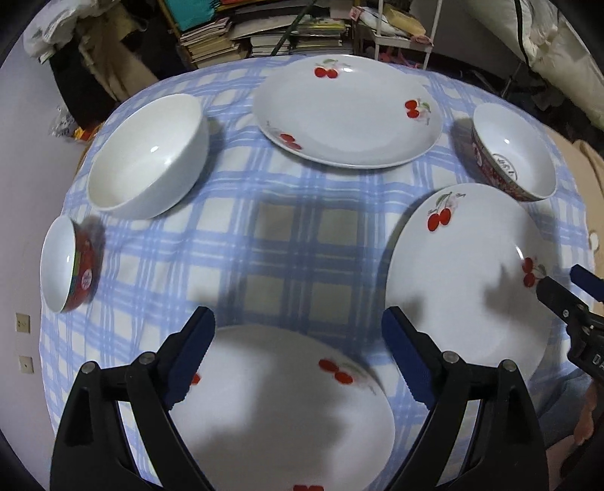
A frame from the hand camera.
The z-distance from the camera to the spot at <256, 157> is 20.2 centimetres.
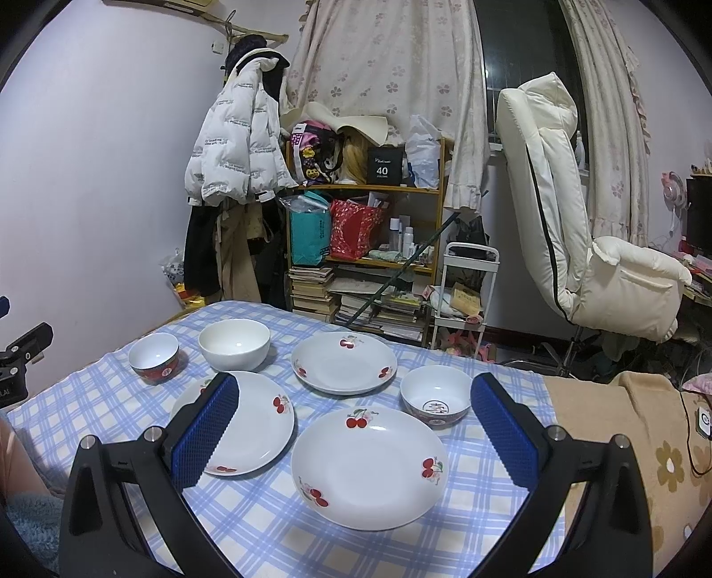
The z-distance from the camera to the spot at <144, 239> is 104.0 centimetres.
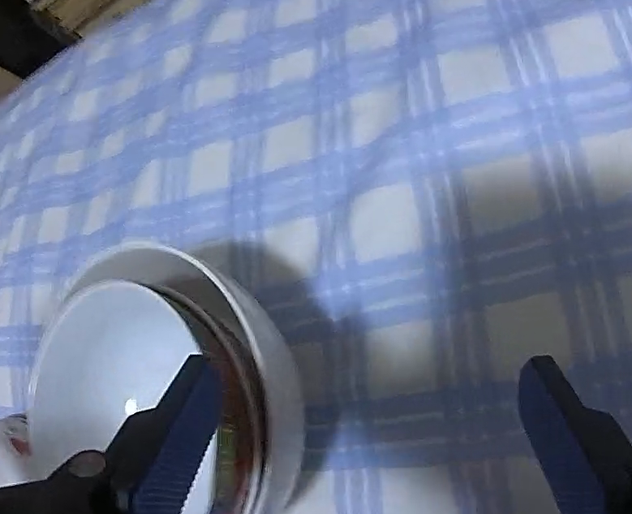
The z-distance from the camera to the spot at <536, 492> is 14.7 centimetres.
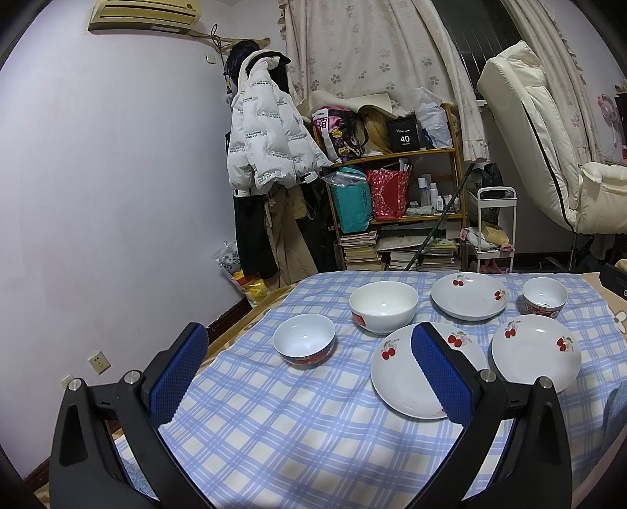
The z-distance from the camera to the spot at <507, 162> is 95.7 centimetres.
